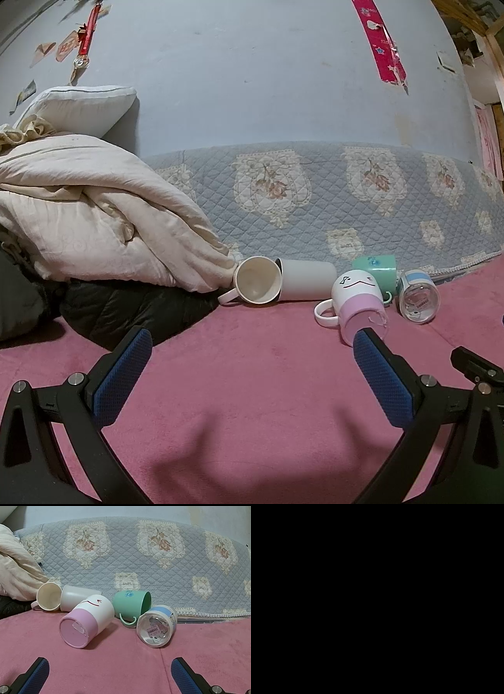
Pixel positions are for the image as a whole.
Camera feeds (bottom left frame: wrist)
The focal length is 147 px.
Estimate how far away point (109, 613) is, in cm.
30.1
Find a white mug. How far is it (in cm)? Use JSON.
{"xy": [49, 596], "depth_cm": 40.4}
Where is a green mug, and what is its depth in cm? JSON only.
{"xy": [132, 603], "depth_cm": 36.5}
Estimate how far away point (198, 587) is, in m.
0.475
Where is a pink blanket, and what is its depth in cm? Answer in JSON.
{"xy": [230, 657], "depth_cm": 21.4}
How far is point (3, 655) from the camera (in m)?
0.195
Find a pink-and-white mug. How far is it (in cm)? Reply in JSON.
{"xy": [87, 619], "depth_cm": 24.7}
